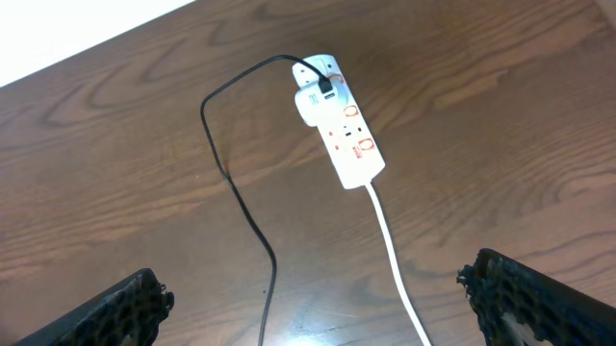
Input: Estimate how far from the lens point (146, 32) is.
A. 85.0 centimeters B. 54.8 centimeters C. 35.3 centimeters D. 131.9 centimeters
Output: B
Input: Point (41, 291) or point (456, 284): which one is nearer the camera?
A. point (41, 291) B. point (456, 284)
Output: B
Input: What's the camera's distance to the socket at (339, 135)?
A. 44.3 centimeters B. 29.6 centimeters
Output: A
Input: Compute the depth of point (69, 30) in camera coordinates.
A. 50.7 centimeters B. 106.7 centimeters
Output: A
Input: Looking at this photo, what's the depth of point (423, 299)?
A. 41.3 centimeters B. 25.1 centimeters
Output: A
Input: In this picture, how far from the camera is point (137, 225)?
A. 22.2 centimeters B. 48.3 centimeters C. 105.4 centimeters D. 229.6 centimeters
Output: B
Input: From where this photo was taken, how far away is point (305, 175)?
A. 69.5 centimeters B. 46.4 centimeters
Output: B
